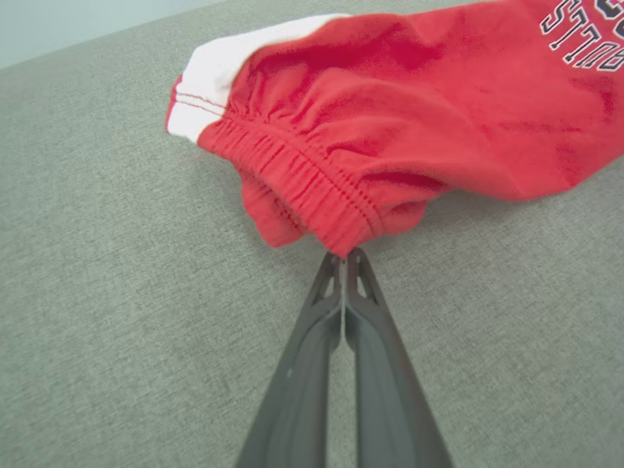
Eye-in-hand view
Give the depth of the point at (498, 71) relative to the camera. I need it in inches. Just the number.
6.5
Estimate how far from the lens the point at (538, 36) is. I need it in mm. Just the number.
168
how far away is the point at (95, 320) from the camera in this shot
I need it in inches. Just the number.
5.5
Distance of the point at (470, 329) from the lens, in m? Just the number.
0.132
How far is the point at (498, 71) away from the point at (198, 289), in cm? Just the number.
19.3
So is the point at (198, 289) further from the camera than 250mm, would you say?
no
